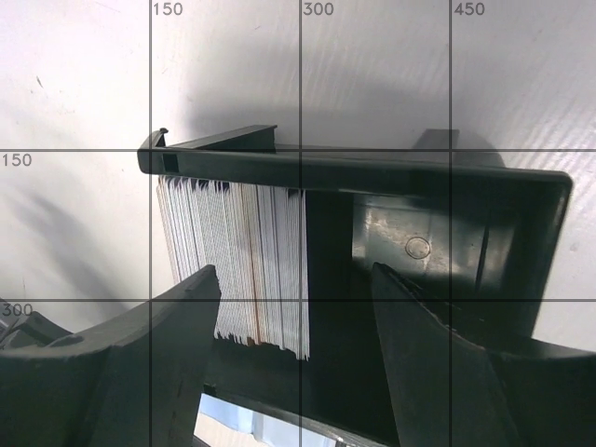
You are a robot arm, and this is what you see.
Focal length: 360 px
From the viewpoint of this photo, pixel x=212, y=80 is 21 centimeters away.
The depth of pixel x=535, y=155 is 15 centimeters.
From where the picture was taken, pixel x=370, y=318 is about 17 centimeters away.
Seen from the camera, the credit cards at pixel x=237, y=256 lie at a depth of 16 centimeters.
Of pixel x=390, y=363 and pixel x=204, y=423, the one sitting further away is pixel x=204, y=423.
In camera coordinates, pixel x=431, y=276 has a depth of 13 centimeters.
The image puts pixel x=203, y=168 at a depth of 12 centimeters.
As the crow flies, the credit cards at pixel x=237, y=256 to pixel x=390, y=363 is 8 centimeters.
